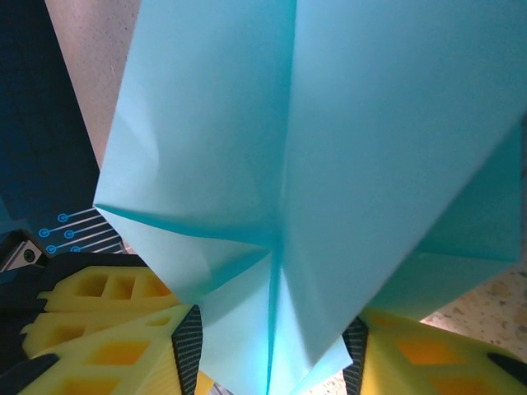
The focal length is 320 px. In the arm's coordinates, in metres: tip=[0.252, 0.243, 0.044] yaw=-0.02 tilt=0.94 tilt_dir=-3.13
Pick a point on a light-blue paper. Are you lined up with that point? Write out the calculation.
Light-blue paper: pixel (295, 140)
Going straight down, the gripper lands at: (286, 310)
Gap right in the picture ≈ -0.003 m
Gap up in the picture ≈ 0.051 m
Picture right, in the arm's axes = (cos(yaw), sin(yaw)) = (cos(-0.02), sin(-0.02)) = (1.000, -0.020)
Picture up, in the arm's axes = (-sin(yaw), cos(yaw)) = (0.020, 1.000)
Move = gap right × picture right + gap up × picture up = -0.003 × (1.000, -0.020) + 0.051 × (0.020, 1.000) = (-0.002, 0.051) m
Target = tip + move = (0.252, 0.243) + (-0.002, 0.051) = (0.250, 0.294) m
Distance to move = √((-0.002)² + 0.051²) = 0.051 m
Lined up (within 0.02 m)? 0.051 ≥ 0.02, so no
